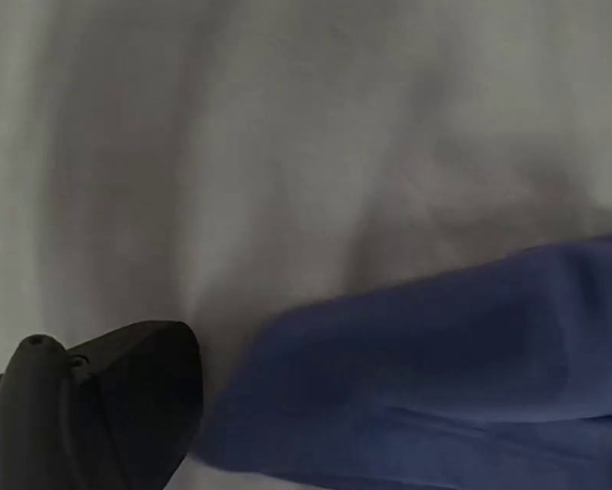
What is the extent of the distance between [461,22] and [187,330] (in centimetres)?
10.4

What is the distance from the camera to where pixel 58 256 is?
0.10 m

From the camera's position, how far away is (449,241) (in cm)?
10.3

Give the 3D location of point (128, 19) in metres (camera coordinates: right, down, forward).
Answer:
(-0.049, -0.053, 0.098)

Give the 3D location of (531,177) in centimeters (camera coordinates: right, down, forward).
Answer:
(5.9, -1.6, 10.2)

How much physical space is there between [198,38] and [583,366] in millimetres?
118

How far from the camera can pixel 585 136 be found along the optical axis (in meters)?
0.10

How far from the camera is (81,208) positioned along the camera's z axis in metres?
0.10

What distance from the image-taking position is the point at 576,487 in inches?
4.07

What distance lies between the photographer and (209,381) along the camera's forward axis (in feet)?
0.33

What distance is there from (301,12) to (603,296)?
0.10 m

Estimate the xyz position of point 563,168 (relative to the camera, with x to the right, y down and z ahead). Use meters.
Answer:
(0.070, -0.019, 0.103)

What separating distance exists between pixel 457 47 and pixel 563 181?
0.05 metres

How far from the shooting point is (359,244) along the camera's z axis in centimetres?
10.2

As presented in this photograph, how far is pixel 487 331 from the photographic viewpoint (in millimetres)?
89

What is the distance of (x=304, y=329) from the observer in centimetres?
9.8

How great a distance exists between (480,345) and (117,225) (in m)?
0.09

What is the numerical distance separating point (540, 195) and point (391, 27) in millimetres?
60
